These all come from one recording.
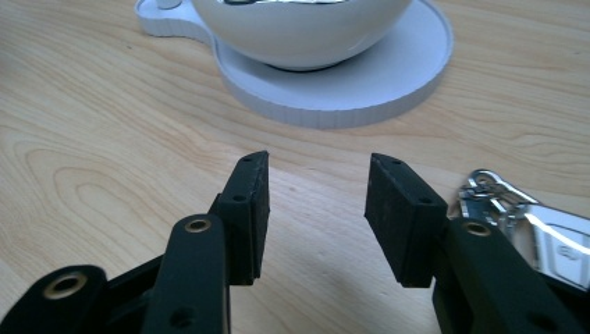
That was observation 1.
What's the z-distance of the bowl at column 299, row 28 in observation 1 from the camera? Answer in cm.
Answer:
14.1 cm
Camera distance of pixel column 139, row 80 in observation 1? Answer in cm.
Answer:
22.2 cm
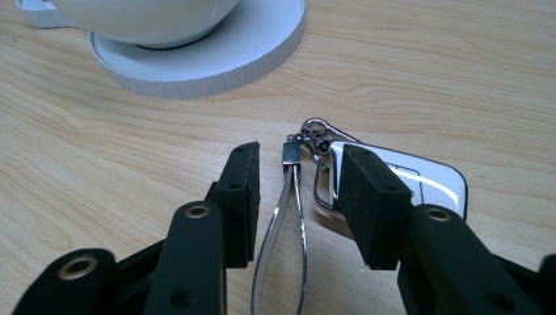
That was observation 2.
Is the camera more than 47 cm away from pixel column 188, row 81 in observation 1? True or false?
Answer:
false
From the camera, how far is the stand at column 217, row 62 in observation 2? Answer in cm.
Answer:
18.6 cm
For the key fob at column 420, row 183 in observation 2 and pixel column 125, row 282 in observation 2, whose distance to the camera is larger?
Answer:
the key fob at column 420, row 183 in observation 2
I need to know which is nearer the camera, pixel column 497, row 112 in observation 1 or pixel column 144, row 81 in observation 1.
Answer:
pixel column 497, row 112 in observation 1
